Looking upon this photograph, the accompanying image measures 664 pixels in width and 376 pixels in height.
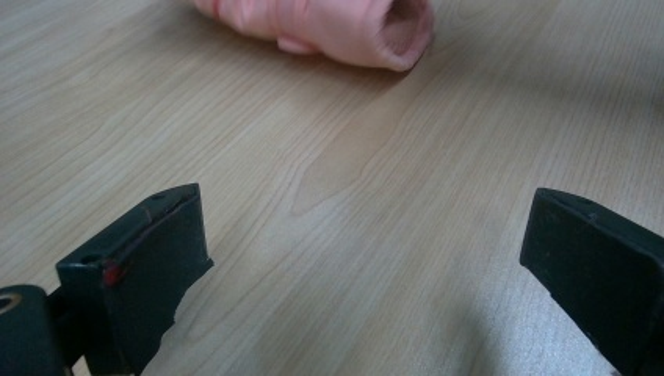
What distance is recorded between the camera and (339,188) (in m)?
0.15

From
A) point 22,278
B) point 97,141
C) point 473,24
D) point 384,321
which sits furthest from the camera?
point 473,24

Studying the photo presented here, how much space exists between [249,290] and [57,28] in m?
0.28

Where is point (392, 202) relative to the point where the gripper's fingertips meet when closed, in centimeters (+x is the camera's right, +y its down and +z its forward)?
(1.5, -0.1, 2.7)

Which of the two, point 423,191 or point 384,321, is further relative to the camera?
point 423,191

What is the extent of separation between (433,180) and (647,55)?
0.478 ft

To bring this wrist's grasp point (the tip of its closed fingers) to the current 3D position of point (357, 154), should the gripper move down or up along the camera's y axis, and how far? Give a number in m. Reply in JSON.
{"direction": "up", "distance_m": 0.023}

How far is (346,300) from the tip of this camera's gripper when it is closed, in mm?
32

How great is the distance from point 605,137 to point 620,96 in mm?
32

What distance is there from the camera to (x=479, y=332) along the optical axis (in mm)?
109

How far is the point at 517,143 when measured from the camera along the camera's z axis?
15.3cm

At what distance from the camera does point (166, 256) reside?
0.245 ft

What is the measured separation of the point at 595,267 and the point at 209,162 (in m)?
0.15

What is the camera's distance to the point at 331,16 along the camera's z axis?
162 millimetres

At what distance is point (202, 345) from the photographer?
11.4cm

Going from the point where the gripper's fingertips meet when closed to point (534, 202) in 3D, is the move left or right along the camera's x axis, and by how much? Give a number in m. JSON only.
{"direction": "right", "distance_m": 0.043}

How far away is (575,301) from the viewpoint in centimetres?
7.6

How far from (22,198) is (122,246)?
0.15 metres

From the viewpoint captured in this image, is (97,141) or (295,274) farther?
(97,141)

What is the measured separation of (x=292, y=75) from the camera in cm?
19.9

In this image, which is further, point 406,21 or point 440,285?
point 406,21

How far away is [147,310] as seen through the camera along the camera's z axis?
69 mm

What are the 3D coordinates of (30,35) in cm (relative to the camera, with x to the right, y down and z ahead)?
(-23.5, -11.9, 26.3)

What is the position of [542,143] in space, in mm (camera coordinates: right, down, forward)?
(95, -20, 152)

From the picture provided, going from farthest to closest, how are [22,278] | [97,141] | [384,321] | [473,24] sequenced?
1. [473,24]
2. [97,141]
3. [22,278]
4. [384,321]

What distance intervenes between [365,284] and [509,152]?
8.9cm

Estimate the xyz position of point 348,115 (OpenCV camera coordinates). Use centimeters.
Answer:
(0.8, -3.8, 17.4)
